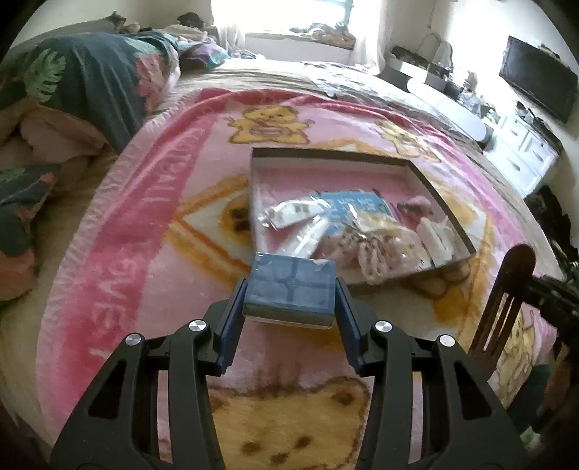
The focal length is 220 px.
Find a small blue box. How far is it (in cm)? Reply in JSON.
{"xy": [288, 289], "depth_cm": 9.8}
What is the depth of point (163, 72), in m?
0.35
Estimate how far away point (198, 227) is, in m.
0.26
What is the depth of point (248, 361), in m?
0.17
